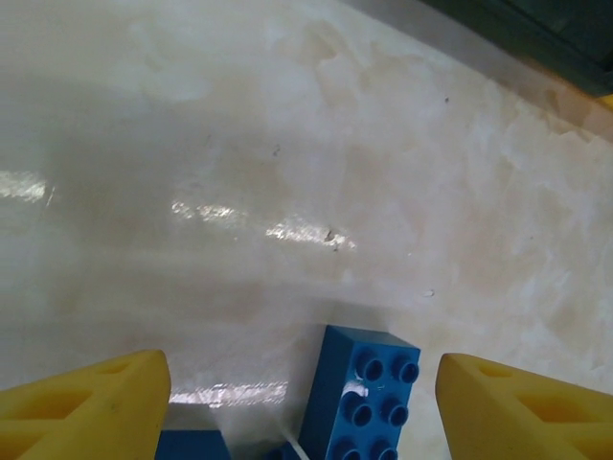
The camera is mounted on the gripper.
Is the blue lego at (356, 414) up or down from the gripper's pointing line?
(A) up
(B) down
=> (B)
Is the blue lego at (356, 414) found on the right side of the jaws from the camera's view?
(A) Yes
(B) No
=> (A)
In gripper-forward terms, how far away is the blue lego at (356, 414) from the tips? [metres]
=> 0.022 m
